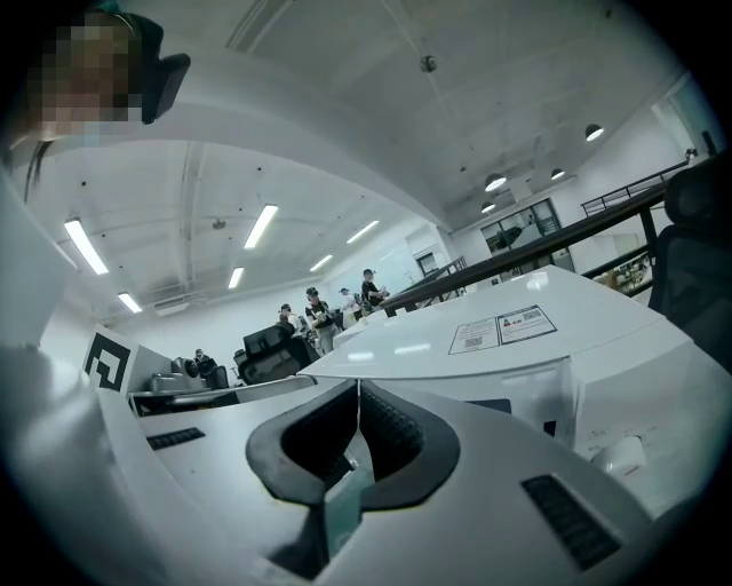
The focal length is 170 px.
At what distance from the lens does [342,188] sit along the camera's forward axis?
3.420 m

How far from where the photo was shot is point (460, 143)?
245.9 cm

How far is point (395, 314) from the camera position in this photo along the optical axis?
41.67 inches

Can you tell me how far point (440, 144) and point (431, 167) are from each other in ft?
1.775

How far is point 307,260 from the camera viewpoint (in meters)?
5.658

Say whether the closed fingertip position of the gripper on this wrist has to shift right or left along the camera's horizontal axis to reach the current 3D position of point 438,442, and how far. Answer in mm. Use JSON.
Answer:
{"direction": "right", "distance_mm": 33}

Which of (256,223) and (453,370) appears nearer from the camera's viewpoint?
(453,370)

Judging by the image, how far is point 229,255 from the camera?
3748 mm

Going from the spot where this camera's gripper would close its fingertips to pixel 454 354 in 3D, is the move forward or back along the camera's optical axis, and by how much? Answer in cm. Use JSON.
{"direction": "forward", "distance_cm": 3.4}

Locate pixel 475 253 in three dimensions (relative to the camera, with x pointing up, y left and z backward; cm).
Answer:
(133.6, -368.7, -513.0)

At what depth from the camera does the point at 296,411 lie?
2.59 inches

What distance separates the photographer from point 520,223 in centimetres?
427.3

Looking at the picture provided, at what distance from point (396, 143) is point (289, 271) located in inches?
191.11

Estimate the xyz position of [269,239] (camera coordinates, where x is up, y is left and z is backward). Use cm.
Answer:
(134.8, 238.2, -392.2)

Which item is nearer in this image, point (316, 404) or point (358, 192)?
point (316, 404)

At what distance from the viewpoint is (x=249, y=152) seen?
71.41 inches

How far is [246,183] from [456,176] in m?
4.480

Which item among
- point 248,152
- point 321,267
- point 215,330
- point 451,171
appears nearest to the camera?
point 248,152

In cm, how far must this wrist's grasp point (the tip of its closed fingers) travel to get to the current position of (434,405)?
5.4

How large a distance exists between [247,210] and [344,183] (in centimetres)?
205.4

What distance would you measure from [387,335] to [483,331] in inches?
6.92

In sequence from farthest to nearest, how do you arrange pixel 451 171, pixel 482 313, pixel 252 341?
1. pixel 451 171
2. pixel 252 341
3. pixel 482 313

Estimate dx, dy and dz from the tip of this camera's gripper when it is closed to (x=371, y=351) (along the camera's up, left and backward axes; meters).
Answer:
(-0.035, -0.017, -0.146)

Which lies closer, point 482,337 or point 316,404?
point 316,404

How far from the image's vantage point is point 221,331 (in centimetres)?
404.8

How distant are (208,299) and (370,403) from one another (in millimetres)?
5974

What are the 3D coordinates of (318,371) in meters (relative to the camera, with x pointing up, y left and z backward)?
(-0.123, 0.072, -0.255)
